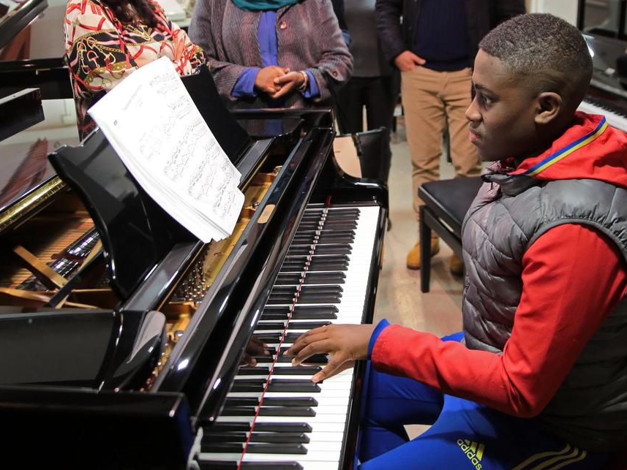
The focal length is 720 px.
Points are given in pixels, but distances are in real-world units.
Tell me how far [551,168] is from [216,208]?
0.65 m

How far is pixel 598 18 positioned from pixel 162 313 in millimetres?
3082

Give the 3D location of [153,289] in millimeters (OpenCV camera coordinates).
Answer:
(-267, 91, 1209)

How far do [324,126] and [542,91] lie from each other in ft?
3.52

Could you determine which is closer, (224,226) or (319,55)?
(224,226)

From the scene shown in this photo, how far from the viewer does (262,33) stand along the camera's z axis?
8.74ft

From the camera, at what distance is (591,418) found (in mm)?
1256

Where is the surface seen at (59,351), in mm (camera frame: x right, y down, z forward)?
(-354, 162, 1019)

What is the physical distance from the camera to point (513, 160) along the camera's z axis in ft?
4.20

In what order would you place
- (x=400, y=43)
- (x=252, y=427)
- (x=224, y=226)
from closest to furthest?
(x=252, y=427)
(x=224, y=226)
(x=400, y=43)

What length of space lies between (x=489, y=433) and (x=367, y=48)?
2.85 m

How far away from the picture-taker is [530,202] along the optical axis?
3.80ft

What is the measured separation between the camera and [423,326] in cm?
300

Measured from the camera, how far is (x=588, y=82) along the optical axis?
1.19m

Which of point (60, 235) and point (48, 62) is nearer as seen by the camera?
point (60, 235)

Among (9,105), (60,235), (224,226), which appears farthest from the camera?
(9,105)

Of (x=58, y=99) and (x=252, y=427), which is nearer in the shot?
(x=252, y=427)

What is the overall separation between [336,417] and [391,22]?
267cm

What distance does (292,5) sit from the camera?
8.80 ft

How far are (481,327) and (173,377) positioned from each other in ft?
2.08

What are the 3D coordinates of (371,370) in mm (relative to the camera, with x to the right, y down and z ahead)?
(134, 313, 1660)

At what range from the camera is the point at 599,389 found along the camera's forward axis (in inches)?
49.0

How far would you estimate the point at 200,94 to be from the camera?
5.54 ft
